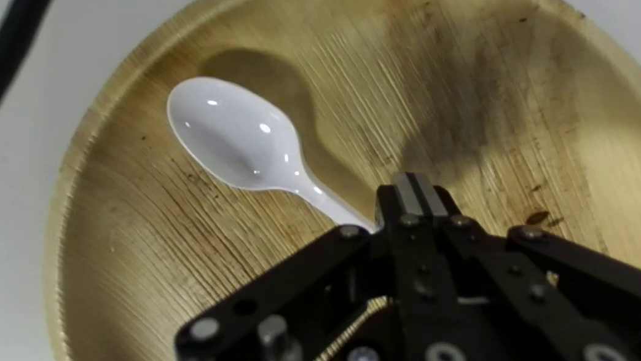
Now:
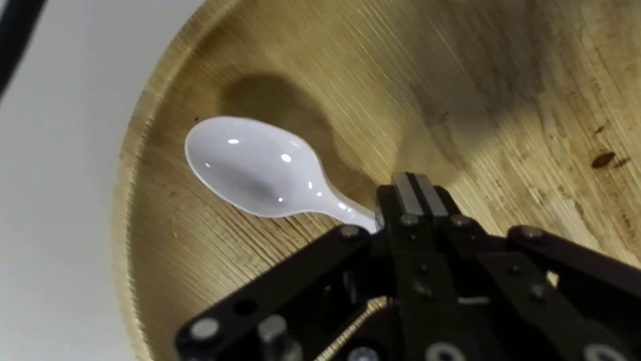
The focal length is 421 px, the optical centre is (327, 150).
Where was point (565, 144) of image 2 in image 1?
[502, 199]
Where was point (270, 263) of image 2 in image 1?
[204, 286]
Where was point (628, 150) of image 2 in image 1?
[562, 211]
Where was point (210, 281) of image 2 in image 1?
[143, 298]
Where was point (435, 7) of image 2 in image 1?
[388, 53]
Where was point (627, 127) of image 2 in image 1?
[563, 188]
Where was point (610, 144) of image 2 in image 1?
[545, 203]
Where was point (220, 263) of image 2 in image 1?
[156, 281]
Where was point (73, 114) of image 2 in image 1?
[23, 119]
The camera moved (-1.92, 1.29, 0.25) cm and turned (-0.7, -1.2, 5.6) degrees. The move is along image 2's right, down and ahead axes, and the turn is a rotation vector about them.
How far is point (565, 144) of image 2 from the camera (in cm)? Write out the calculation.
Same point in image 1: (502, 199)
Lens distortion: small
Without the rotation = (502, 199) rotated by (0.7, 1.2, -5.6) degrees = (516, 176)
Parallax in x = 516 - 565 = -49 px
Pixels from centre = 516 - 327 = 189 px
Depth = (focal length · move right - pixels from centre · move ahead) / parallax = (421 · (-1.92) - 189 · 0.25) / (-49) = (-808.32 - 47.25) / (-49) = -855.57 / (-49) = 17.5 cm
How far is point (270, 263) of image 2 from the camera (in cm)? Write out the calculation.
Same point in image 1: (204, 286)
Lens distortion: small
Without the rotation = (204, 286) rotated by (0.7, 1.2, -5.6) degrees = (227, 290)
Parallax in x = 227 - 270 = -43 px
Pixels from centre = 227 - 327 = -100 px
Depth = (focal length · move right - pixels from centre · move ahead) / parallax = (421 · (-1.92) - (-100) · 0.25) / (-43) = (-808.32 - (-25)) / (-43) = -783.32 / (-43) = 18.2 cm
